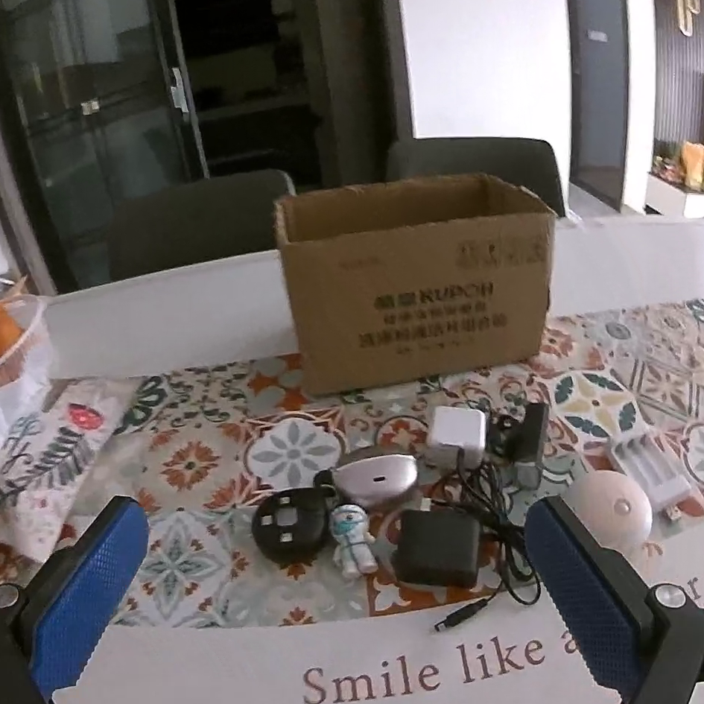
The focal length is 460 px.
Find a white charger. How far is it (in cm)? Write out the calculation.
Location: (454, 427)
Edge pixels: (427, 436), (486, 438)
Apparent size = sqrt((486 - 427)**2 + (438 - 436)**2) = 59 px
True size ~ 4.4 cm
Distance = focal length * true size / apparent size = 460 * 4.4 / 59 = 34.3 cm
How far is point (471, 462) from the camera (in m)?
0.33
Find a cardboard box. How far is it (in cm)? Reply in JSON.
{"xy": [430, 275], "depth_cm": 35.4}
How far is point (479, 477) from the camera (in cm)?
32.3
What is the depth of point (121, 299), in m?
0.66
